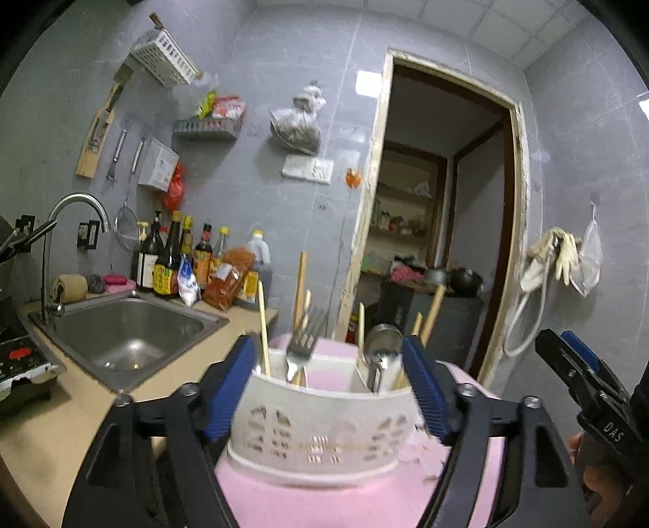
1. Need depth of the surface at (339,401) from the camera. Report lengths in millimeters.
170 millimeters
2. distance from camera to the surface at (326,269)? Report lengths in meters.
0.846 meters
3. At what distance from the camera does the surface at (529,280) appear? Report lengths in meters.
0.729 meters
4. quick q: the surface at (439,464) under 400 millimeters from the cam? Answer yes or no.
yes
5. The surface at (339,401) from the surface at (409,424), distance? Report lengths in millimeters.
90 millimeters
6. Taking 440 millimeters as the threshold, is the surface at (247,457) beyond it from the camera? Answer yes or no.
no
